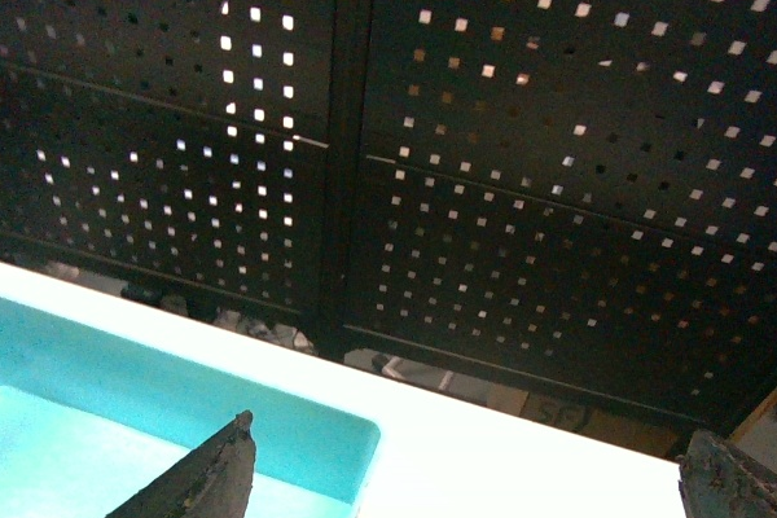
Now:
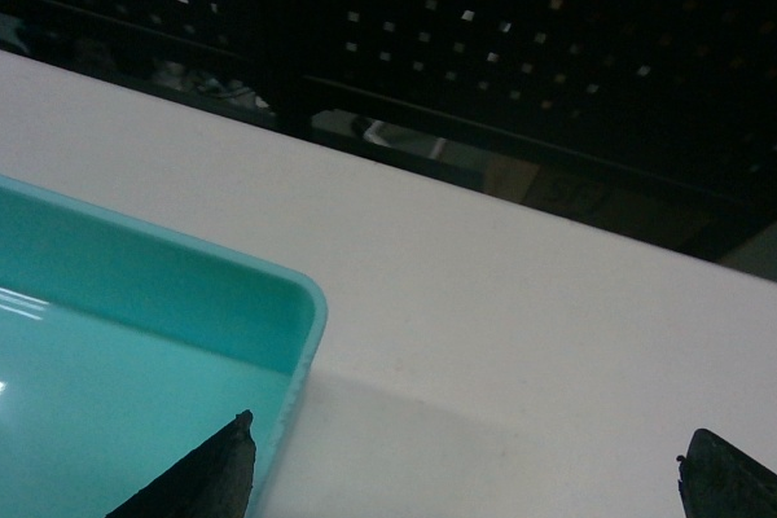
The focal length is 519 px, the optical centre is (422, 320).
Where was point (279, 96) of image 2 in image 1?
[322, 338]
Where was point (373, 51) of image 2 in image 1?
[395, 309]
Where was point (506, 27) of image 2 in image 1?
[490, 295]
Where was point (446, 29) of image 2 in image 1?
[448, 296]
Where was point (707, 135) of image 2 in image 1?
[651, 367]
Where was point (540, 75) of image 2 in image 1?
[518, 326]
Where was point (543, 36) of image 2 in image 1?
[516, 301]
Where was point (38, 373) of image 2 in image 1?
hidden
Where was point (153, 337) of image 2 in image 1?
hidden
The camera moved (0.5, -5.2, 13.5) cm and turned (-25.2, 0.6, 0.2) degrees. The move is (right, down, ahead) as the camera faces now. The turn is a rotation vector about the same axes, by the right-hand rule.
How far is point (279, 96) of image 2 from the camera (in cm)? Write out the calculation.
In image 1: (322, 338)
Lens distortion: small
With the camera's turn undone = (322, 338) rotated by (25.2, -0.6, -0.2) degrees = (307, 98)
Shift in x = 307 - 279 = 28 px
Pixels from centre = 307 - 422 = -115 px
Depth = (focal length · move right - pixels from centre · move ahead) / shift = (519 · 0.5 - (-115) · 13.5) / 28 = (259.5 - (-1552.5)) / 28 = 1812 / 28 = 64.7 cm
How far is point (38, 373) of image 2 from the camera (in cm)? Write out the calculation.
In image 1: hidden, so can't triangulate
Depth by eye ≈ 24.5 cm
